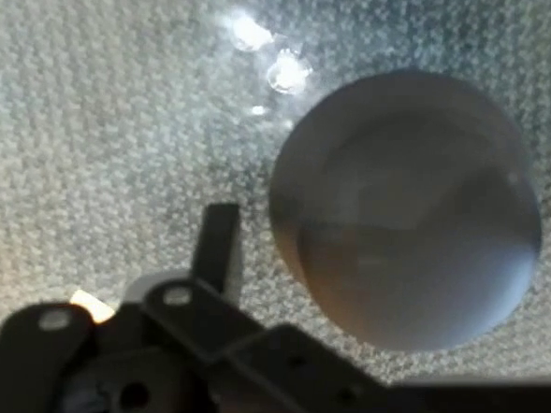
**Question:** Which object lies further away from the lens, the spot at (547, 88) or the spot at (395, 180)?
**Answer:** The spot at (547, 88).

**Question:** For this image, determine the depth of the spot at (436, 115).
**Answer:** Approx. 15 cm.

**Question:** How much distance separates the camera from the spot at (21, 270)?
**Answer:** Approx. 21 cm.

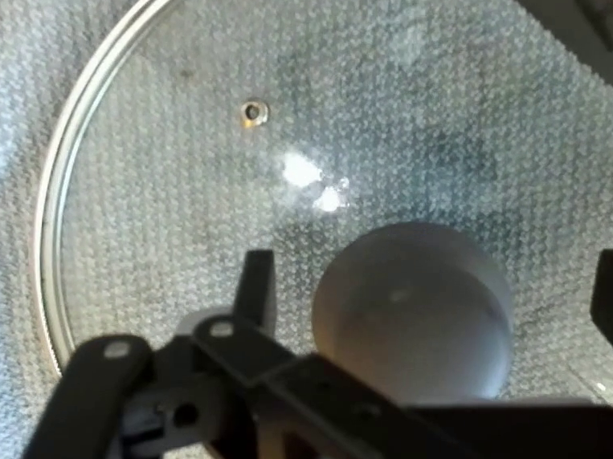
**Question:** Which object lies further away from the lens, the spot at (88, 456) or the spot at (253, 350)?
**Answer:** The spot at (253, 350).

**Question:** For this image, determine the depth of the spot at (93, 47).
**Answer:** Approx. 21 cm.

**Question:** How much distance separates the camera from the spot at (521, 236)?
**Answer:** Approx. 22 cm.

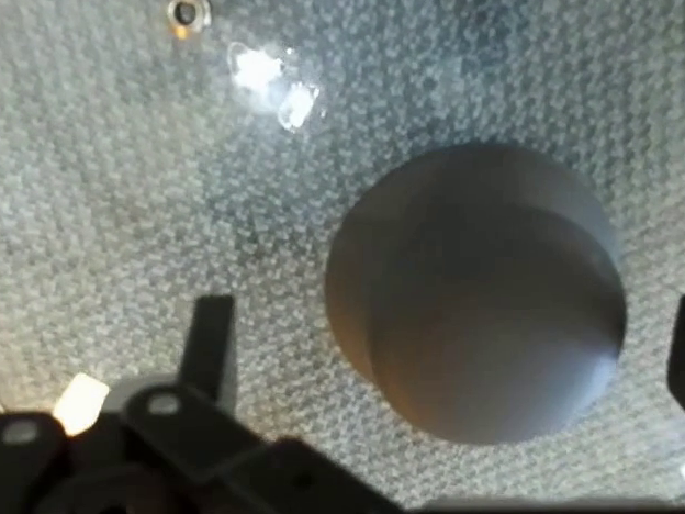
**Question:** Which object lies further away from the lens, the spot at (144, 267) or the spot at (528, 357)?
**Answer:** The spot at (144, 267).

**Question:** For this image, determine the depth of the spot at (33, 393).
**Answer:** Approx. 22 cm.

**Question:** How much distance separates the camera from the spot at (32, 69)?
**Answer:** Approx. 18 cm.

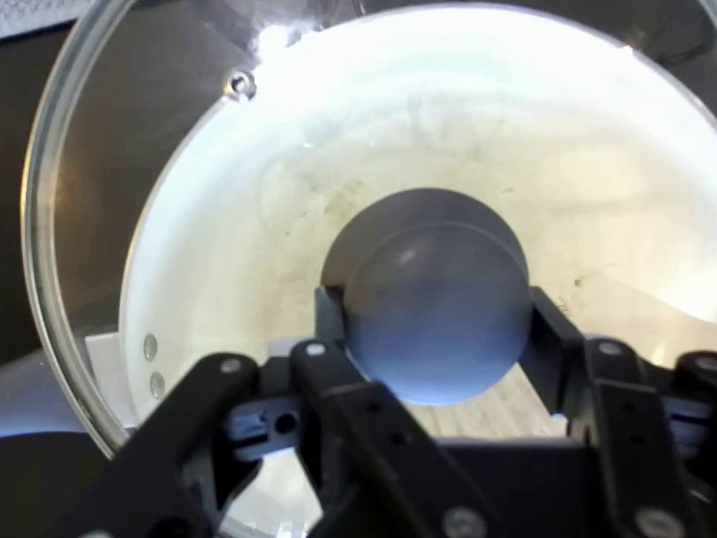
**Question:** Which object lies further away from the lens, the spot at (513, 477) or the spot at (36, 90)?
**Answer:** The spot at (36, 90).

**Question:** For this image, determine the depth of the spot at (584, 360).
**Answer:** Approx. 13 cm.

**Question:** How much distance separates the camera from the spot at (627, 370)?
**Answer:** Approx. 12 cm.

